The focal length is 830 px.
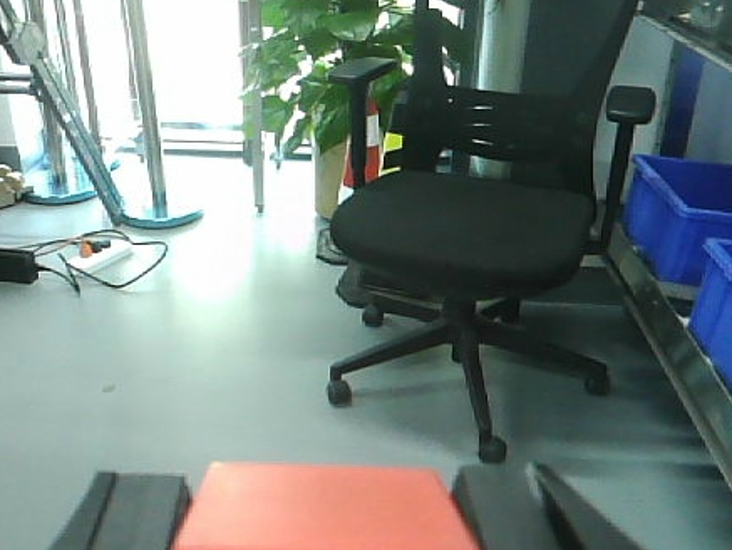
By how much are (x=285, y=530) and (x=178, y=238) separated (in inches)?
108.49

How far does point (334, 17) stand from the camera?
2347 millimetres

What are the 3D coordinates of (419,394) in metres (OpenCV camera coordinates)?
(0.123, 0.277, 1.924)

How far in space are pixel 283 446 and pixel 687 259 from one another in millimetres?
912

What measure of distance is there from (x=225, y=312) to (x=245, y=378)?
0.345 metres

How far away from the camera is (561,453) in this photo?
5.747 ft

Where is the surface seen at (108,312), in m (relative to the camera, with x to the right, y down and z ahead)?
(-0.714, 0.104, 2.263)

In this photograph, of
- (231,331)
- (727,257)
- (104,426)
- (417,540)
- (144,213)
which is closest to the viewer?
(417,540)

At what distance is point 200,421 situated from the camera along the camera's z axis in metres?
1.805

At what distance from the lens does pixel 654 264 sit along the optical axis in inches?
72.76

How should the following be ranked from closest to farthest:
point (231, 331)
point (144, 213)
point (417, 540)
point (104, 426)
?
point (417, 540) < point (104, 426) < point (231, 331) < point (144, 213)

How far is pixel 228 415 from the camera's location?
6.014 feet

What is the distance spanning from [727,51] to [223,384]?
1.233 m

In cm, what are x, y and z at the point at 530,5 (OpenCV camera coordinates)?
(37.0, -61.1, 194.7)

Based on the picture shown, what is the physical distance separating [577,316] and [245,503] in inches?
91.04

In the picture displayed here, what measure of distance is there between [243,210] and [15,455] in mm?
1470

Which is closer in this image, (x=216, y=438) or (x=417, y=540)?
(x=417, y=540)

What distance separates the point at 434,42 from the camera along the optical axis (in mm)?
2042

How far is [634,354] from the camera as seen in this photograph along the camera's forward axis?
213.7 cm

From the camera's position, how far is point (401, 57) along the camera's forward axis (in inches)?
90.08

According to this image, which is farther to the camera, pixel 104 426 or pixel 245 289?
pixel 245 289

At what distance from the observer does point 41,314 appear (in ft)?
7.376

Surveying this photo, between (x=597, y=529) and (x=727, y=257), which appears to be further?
(x=727, y=257)
